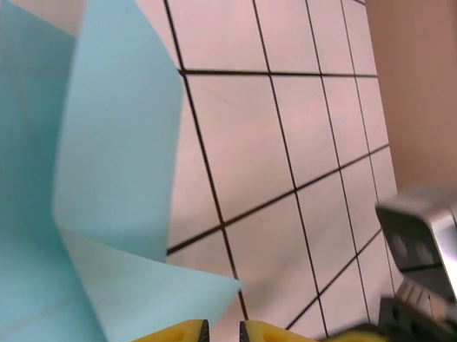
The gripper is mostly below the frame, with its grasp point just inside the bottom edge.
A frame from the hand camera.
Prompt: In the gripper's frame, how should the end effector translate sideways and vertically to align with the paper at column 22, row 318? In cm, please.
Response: left 8.1 / down 2.7

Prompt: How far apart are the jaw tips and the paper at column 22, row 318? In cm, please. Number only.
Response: 9.2

